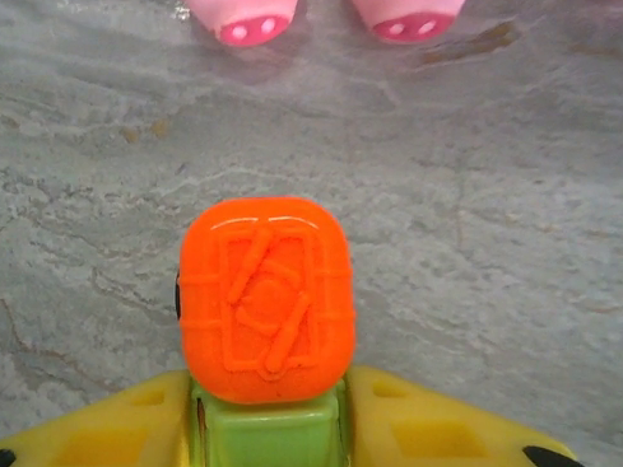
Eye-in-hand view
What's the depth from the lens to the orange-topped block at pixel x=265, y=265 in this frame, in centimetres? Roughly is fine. Roughly 8cm.
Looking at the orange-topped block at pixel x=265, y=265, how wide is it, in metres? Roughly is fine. Best guess: 0.03m.
